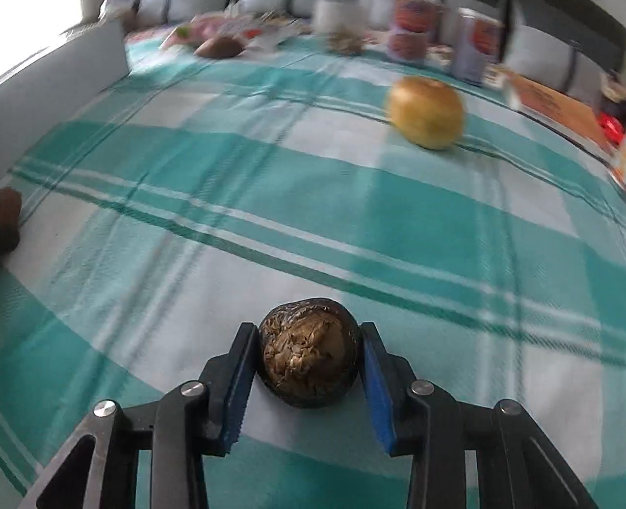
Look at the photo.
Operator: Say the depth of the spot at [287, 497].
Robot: ~8 cm
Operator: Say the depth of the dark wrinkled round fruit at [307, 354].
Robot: ~9 cm
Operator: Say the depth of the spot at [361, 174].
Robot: ~19 cm
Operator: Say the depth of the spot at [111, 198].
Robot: ~17 cm
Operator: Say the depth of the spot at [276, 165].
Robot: ~19 cm
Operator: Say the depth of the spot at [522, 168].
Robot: ~23 cm
